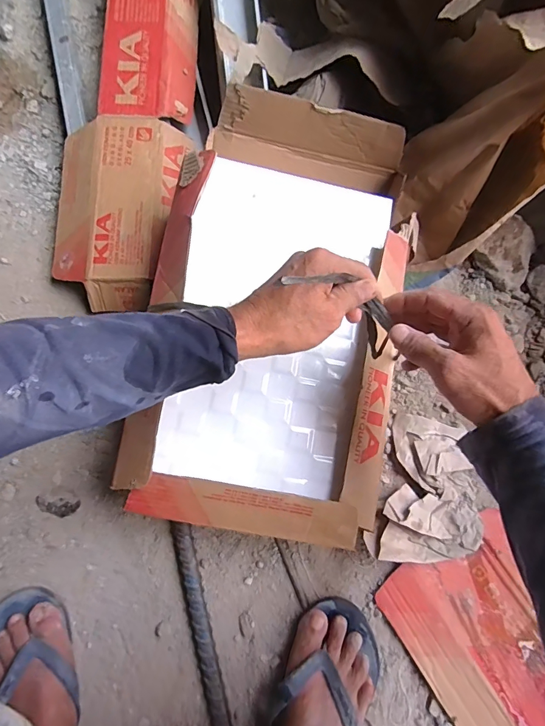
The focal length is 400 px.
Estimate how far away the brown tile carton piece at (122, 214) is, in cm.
57.1
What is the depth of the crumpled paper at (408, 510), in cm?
51.1
